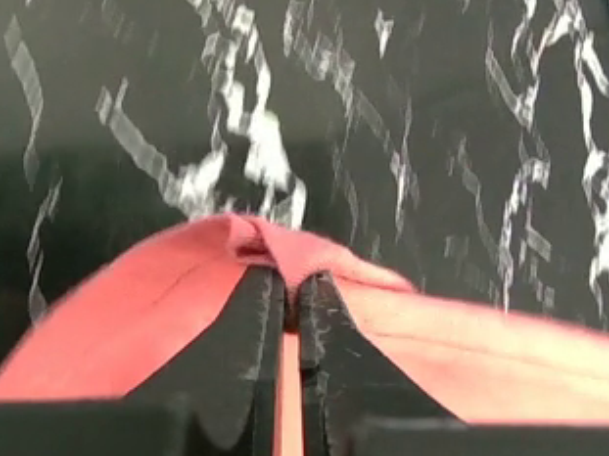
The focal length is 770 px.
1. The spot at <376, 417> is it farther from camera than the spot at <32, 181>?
nope
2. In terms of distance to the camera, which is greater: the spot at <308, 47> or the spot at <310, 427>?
the spot at <308, 47>
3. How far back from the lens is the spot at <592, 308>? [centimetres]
38.3 cm
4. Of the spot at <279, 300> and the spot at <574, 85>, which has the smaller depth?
the spot at <279, 300>
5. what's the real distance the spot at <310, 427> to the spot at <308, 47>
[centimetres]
26.1 cm
